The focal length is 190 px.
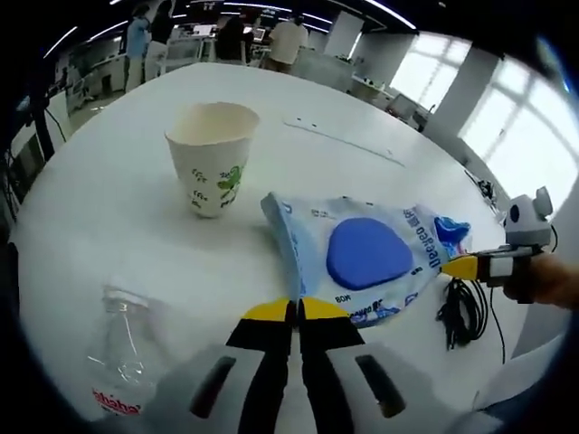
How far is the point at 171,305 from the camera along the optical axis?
4.03 inches

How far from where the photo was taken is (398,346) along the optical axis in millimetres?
126

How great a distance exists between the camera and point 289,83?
564 mm

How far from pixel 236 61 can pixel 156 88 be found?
2082mm

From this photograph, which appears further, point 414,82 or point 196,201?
point 414,82

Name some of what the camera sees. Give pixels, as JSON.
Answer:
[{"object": "white table", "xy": [118, 180]}, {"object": "coiled black cable", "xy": [459, 310]}, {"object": "clear empty plastic bottle", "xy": [122, 348]}]

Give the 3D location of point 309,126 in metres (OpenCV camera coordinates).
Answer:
(0.026, -0.171, 0.339)

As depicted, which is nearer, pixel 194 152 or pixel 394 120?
pixel 194 152

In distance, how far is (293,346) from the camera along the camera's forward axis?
10.8 cm

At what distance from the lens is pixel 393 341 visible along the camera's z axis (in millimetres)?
129

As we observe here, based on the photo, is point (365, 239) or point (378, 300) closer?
point (378, 300)

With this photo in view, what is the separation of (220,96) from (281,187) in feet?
0.990

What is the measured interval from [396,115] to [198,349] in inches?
124.42

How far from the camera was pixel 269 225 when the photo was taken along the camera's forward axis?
0.171 meters

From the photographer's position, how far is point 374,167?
317mm

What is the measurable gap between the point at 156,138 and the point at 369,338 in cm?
34.1

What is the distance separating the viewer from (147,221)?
0.133 meters

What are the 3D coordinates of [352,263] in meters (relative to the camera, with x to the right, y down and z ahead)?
(0.049, 0.042, 0.157)
